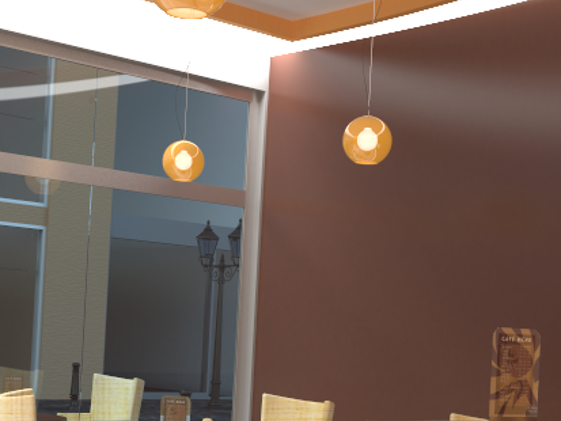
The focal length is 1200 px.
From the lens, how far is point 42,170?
29.4 ft

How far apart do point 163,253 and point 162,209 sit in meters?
0.35

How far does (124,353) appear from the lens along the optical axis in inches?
369

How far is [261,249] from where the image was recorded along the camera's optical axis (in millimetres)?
10266

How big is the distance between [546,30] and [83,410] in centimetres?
437

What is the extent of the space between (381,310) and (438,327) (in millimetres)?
611

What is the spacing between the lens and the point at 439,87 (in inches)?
353

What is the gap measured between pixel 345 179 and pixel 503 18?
6.07 ft

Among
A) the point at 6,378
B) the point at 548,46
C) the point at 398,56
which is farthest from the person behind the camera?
the point at 398,56

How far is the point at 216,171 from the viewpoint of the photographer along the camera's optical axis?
10106 mm

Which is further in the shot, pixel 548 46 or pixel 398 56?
pixel 398 56

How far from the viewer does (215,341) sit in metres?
10.0

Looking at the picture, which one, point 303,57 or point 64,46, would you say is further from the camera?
point 303,57

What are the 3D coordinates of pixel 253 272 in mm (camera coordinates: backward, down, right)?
(-10273, 530, -232)

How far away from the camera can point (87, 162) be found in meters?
9.24

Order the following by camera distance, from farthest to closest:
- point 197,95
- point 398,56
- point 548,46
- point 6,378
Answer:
point 197,95 → point 398,56 → point 6,378 → point 548,46

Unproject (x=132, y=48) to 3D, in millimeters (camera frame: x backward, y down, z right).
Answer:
(-9475, -1246, -1144)

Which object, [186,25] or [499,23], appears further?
[186,25]

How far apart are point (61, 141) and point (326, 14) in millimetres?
2342

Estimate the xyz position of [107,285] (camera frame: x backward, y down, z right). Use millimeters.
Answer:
(-9317, 585, -1335)

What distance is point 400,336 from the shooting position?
8.98 metres

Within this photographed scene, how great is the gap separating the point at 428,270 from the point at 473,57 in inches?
61.4

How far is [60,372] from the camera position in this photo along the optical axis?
8.99 meters
